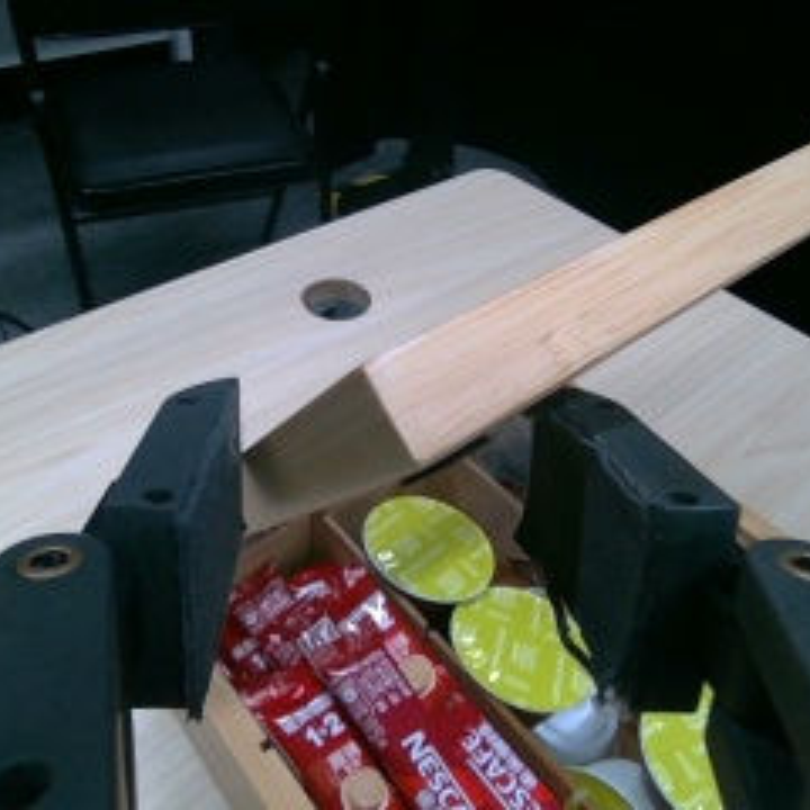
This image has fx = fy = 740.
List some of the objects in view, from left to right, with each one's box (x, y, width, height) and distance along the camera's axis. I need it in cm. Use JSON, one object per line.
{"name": "black chair", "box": [10, 0, 321, 310], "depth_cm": 116.4}
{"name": "wooden box", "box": [186, 462, 384, 348], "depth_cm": 22.7}
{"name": "red coffee stick packet", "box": [219, 614, 54, 71], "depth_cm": 28.2}
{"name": "red coffee stick packet", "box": [240, 665, 165, 145], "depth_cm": 22.8}
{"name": "red coffee stick packet", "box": [300, 614, 189, 196], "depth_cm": 24.2}
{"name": "red coffee stick packet", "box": [331, 580, 233, 230], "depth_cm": 26.7}

